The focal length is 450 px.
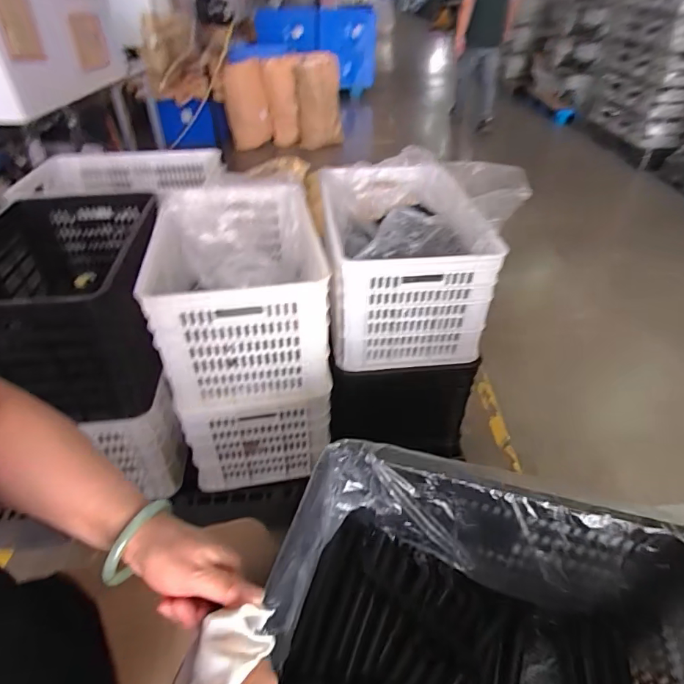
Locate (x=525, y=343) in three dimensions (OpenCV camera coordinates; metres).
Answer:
(0.819, 0.005, 1.987)

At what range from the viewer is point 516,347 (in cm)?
188.1

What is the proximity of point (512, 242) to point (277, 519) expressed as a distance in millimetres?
2268

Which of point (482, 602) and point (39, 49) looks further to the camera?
point (39, 49)

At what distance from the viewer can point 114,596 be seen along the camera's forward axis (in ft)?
1.80

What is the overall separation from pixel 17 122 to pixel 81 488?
79.24 inches

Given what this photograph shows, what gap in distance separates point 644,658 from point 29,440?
854 millimetres

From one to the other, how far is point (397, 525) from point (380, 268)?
0.48m

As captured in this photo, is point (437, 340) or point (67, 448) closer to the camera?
point (67, 448)

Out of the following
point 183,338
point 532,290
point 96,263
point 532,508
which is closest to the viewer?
point 532,508

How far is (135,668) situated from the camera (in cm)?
49.1

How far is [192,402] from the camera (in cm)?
96.2

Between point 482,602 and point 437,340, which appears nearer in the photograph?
point 482,602

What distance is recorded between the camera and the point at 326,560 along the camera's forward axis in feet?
2.54

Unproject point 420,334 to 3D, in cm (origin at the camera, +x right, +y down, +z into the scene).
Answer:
(17.9, -1.8, 101.9)

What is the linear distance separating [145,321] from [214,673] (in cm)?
63.7

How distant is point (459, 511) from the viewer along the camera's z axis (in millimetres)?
678

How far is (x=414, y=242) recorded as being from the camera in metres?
0.96

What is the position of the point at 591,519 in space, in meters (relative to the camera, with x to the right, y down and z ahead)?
(0.342, 0.244, 0.612)

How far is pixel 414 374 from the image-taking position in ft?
3.60

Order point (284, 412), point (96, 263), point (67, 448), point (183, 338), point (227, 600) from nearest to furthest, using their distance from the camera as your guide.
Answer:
point (227, 600) → point (67, 448) → point (183, 338) → point (284, 412) → point (96, 263)

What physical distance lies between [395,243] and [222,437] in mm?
594

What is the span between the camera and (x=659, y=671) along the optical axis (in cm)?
63.1
